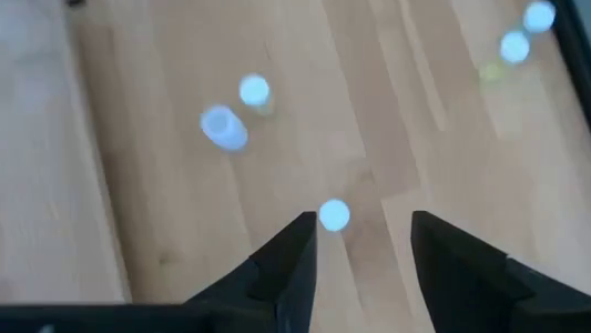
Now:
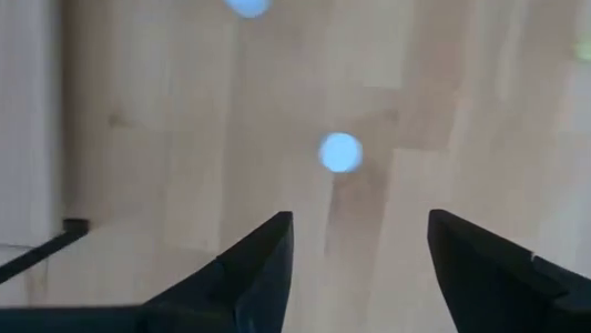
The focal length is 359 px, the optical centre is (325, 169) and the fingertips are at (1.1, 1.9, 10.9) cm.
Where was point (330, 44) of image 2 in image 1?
[301, 143]
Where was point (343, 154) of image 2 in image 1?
[338, 215]
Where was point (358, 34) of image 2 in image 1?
[318, 128]
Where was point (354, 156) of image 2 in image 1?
[347, 213]
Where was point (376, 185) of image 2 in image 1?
[380, 235]
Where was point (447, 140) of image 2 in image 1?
[418, 178]
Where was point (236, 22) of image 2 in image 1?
[230, 157]
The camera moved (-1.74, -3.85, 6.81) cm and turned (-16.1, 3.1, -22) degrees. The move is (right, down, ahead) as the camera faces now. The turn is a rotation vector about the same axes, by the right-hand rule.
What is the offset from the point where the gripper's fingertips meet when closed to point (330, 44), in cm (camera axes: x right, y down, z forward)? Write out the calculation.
Match in image 1: (301, 143)
Lens distortion: small, but the point shifts too little to triangulate reliably
Depth: about 29.0 cm
Right of the camera = (x - centre x) * depth / focal length = (330 - 325) * 29.0 / 359 = 0.4 cm
Down from the camera = (y - centre y) * depth / focal length = (44 - 169) * 29.0 / 359 = -10.1 cm
Offset = (right, down, depth) - fingertips = (0.4, -10.1, 29.0) - (1.1, 1.9, 10.9) = (-0.7, -12.0, 18.1) cm
Between the fingers? no
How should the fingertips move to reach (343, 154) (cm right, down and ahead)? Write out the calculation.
Match in image 1: (338, 215)
Lens distortion: small
Corrected for the turn = (338, 215) rotated by (16.1, -3.1, 22) degrees = (320, 114)
Disparity in y = 114 - 154 = -40 px
Pixels from centre = 114 - 169 = -55 px
Depth = (focal length * move down - pixels from centre * move ahead) / disparity = (359 * (-3.85) - (-55) * 6.81) / (-40) = (-1382.15 - (-374.55)) / (-40) = -1007.6 / (-40) = 25.2 cm
Right of the camera = (x - centre x) * depth / focal length = (343 - 325) * 25.2 / 359 = 1.3 cm
Down from the camera = (y - centre y) * depth / focal length = (154 - 169) * 25.2 / 359 = -1.1 cm
Offset = (right, down, depth) - fingertips = (1.3, -1.1, 25.2) - (1.1, 1.9, 10.9) = (0.2, -3.0, 14.3) cm
Between the fingers? no
